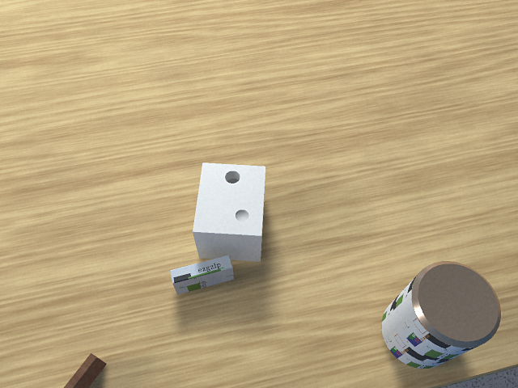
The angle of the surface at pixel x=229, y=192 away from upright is 90 deg.
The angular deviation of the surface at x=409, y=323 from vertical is 0 deg.
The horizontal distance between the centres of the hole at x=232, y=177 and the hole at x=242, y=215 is 2 inches.
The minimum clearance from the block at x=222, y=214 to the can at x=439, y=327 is 6 inches.
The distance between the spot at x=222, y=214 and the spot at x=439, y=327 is 9 inches.
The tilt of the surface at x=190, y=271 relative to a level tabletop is 0 deg.
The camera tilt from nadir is 30 deg.
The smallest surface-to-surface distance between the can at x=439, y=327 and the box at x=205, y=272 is 6 inches.
